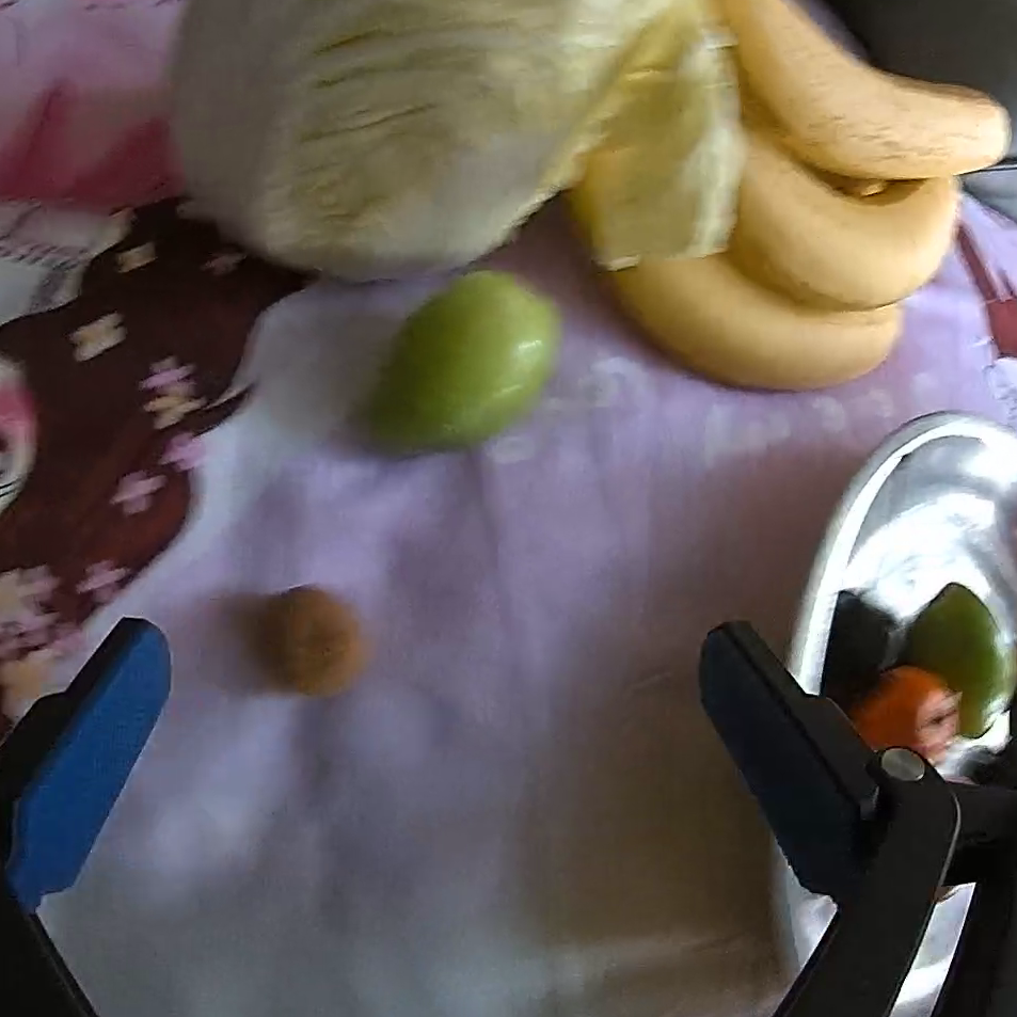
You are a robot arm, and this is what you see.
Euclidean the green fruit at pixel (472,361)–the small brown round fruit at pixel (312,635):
7.3 cm.
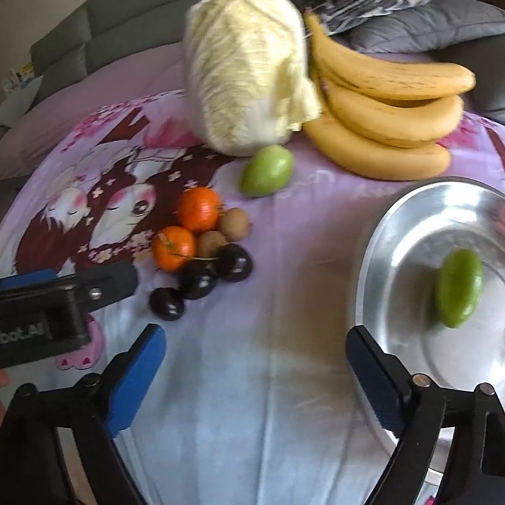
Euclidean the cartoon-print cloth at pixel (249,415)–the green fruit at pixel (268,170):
18.5 cm.
